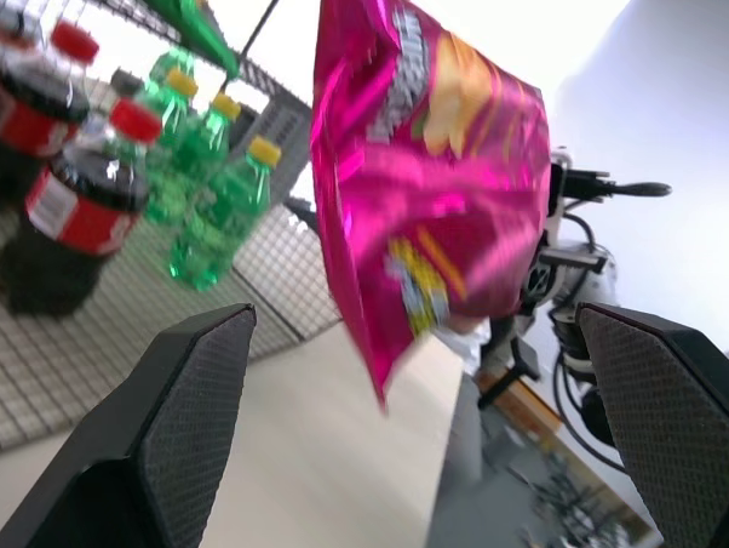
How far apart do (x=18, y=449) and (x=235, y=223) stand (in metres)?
0.254

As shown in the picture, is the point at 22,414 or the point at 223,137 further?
the point at 223,137

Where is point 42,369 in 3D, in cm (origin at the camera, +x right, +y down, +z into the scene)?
(-19.6, 5.8, 28.8)

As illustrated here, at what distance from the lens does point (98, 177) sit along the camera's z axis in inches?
11.52

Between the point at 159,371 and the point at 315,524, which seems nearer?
the point at 159,371

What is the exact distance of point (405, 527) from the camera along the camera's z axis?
0.377 metres

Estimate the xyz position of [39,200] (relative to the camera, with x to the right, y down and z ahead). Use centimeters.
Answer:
(-19.9, -4.5, 29.0)

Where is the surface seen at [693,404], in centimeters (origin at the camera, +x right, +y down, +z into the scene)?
(4.8, 1.9, 6.7)

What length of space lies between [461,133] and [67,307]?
299 millimetres

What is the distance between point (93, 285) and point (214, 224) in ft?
0.431

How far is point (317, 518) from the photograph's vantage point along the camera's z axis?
328 millimetres

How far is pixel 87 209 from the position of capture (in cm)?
29.5

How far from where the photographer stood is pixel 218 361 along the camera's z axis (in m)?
0.084

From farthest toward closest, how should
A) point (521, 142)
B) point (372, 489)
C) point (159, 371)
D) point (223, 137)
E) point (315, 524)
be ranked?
point (223, 137)
point (372, 489)
point (315, 524)
point (521, 142)
point (159, 371)

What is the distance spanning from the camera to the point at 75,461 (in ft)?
0.187

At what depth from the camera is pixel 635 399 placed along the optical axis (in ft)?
0.268

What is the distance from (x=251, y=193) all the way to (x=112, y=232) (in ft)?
0.509

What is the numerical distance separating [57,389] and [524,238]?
27.9 centimetres

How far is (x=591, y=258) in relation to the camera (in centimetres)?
32.2

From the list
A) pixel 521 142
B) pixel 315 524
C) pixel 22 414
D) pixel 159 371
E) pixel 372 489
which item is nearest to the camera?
pixel 159 371

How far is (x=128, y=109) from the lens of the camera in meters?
0.293

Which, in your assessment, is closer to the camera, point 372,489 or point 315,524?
point 315,524

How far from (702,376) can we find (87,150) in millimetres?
326
